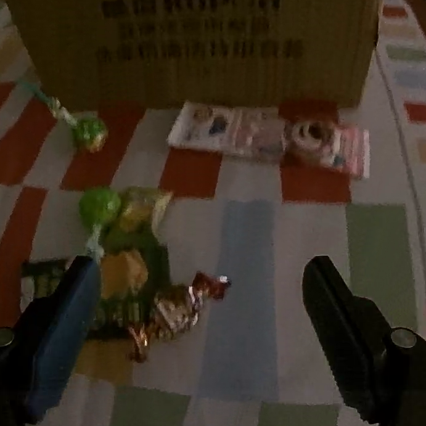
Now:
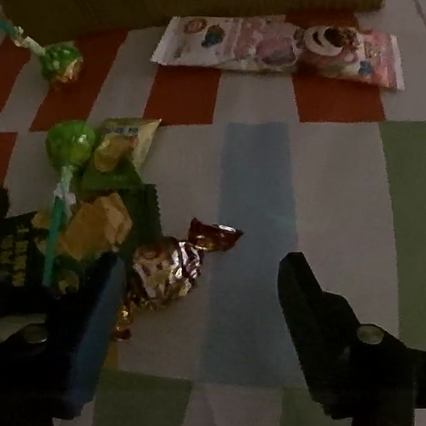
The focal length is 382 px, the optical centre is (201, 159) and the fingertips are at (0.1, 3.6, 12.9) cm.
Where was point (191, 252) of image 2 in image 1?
[196, 295]
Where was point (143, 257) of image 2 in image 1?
[163, 298]
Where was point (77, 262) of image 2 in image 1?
[105, 301]
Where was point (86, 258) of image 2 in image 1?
[111, 297]
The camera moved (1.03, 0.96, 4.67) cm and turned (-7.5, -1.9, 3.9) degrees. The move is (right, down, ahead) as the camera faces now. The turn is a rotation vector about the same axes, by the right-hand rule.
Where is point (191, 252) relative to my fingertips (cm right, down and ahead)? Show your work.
Match in image 1: (196, 295)
Lens distortion: small
Without the rotation = (196, 295) rotated by (7.5, 1.9, -3.9) degrees = (216, 241)
Parallax in x = 216 - 191 = 25 px
Pixels from centre = 216 - 201 = 15 px
Depth = (focal length * move right - pixels from centre * move ahead) / parallax = (382 * 1.03 - 15 * 4.67) / 25 = (393.46 - 70.05) / 25 = 323.41 / 25 = 12.9 cm
Right of the camera = (x - centre x) * depth / focal length = (191 - 201) * 12.9 / 382 = -0.3 cm
Down from the camera = (y - centre y) * depth / focal length = (252 - 159) * 12.9 / 382 = 3.1 cm
From the fingertips = (right, down, depth) - fingertips = (-0.3, 3.1, 12.9) - (0.1, 3.6, 12.9) = (-0.4, -0.5, 0.0) cm
Is that point where the fingertips would close? yes
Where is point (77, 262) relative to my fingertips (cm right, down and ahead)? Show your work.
Match in image 1: (105, 301)
Lens distortion: large, but it has little effect on this depth
Without the rotation = (105, 301) rotated by (7.5, 1.9, -3.9) degrees = (130, 251)
Parallax in x = 130 - 77 = 53 px
Pixels from centre = 130 - 201 = -71 px
Depth = (focal length * move right - pixels from centre * move ahead) / parallax = (382 * 1.03 - (-71) * 4.67) / 53 = (393.46 - (-331.57)) / 53 = 725.03 / 53 = 13.7 cm
Right of the camera ~ -4.7 cm
Down from the camera ~ 4.0 cm
From the fingertips = (right, down, depth) - fingertips = (-4.7, 4.0, 13.7) - (0.1, 3.6, 12.9) = (-4.8, 0.4, 0.8) cm
Is that point where the fingertips would close? maybe
